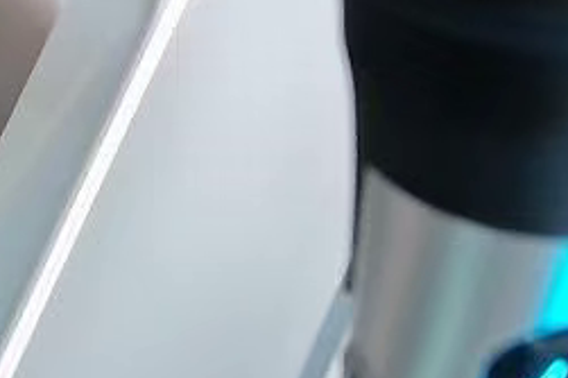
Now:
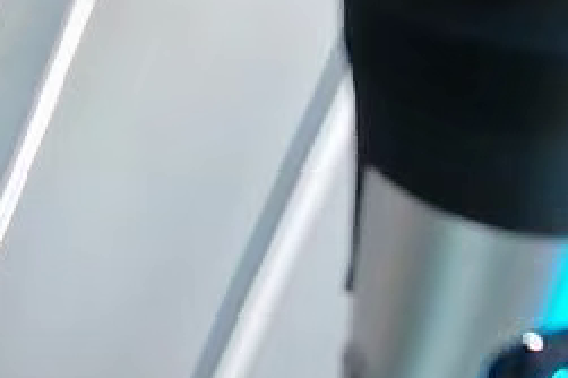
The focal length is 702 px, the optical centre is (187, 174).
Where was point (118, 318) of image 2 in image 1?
out of view
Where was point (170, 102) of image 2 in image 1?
[178, 301]
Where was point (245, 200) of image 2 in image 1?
out of view
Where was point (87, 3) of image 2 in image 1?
[93, 187]
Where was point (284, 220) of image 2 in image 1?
out of view
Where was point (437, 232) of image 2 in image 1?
on the gripper
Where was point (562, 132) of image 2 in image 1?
on the gripper
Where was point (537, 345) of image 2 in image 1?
on the gripper
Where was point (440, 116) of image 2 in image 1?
on the gripper
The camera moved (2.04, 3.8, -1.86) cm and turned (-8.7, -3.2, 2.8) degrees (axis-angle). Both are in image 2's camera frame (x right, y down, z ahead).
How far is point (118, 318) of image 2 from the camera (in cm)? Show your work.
Match in image 1: out of view, so can't triangulate
Estimated depth ≈ 30.0 cm
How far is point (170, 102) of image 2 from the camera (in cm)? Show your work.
Match in image 1: (178, 301)
Lens distortion: small
Corrected for the turn = (178, 301) rotated by (8.7, 3.2, -2.8) degrees = (221, 192)
Disparity in y = 192 - 102 = 90 px
Pixels from centre = 192 - 174 = 18 px
Depth = (focal length · move down - pixels from centre · move ahead) / disparity = (702 · 3.8 - 18 · (-1.86)) / 90 = (2667.6 - (-33.48)) / 90 = 2701.08 / 90 = 30.0 cm
